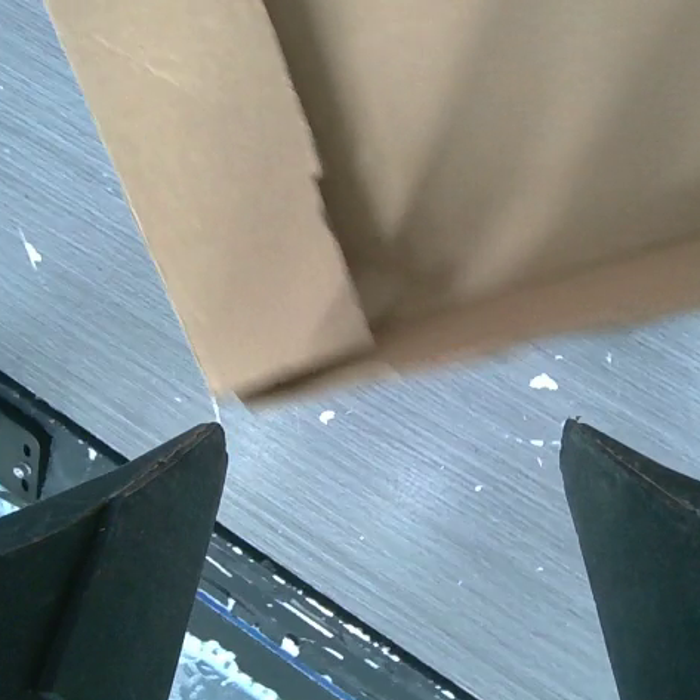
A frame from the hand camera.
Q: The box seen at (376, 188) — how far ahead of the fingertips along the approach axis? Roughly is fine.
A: 0.11 m
